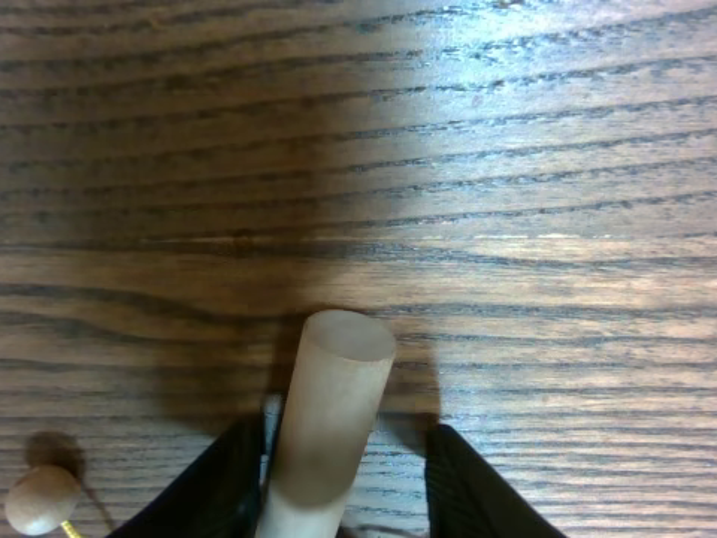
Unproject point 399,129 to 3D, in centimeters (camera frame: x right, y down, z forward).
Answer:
(0.7, -2.3, 8.0)

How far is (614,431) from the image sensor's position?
0.334ft

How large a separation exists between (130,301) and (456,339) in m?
0.060

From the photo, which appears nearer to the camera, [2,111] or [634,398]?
[2,111]

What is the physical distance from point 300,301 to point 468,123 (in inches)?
1.65

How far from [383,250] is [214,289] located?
0.102ft

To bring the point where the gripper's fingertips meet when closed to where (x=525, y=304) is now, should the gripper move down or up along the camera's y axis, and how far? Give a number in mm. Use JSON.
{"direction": "up", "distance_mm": 27}

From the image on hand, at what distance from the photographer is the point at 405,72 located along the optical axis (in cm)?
7.7

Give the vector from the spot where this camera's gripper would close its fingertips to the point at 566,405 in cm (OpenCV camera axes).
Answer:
(4.6, -0.6, 0.4)

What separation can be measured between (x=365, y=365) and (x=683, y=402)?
0.071 m

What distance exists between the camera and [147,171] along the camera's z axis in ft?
0.260

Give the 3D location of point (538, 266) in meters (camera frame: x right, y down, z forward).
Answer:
(0.033, 0.000, 0.089)

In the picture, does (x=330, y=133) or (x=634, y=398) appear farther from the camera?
(x=634, y=398)

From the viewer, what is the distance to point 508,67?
0.254ft

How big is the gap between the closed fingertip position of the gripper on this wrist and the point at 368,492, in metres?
0.017

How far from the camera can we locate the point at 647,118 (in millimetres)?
81

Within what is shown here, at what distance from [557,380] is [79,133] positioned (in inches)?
3.83

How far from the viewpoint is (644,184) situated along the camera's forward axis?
0.085 m

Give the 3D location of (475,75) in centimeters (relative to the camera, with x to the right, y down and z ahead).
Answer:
(1.9, -3.1, 7.8)

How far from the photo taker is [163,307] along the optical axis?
0.087m

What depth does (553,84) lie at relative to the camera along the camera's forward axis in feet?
0.258

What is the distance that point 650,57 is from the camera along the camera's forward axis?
0.078 meters

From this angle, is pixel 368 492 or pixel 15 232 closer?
pixel 15 232

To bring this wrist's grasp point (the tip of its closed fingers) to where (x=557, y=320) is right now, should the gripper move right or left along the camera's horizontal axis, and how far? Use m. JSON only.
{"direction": "right", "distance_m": 0.041}

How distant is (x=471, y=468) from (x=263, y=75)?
0.068 metres
